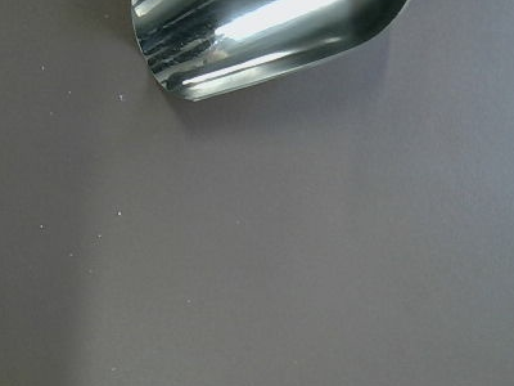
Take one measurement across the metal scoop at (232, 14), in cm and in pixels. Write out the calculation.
Actual size: about 13.4 cm
Opposite edges: (131, 14), (397, 14)
Size in pixels = 397 - 131 = 266 px
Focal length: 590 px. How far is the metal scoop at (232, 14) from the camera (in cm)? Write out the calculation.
Depth = focal length * actual size / size in pixels = 590 * 13.4 / 266 = 29.7 cm
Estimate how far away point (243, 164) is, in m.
0.328
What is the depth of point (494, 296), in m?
0.342
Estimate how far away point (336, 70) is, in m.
0.327
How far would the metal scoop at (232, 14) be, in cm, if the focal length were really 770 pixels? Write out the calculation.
Depth = focal length * actual size / size in pixels = 770 * 13.4 / 266 = 38.8 cm
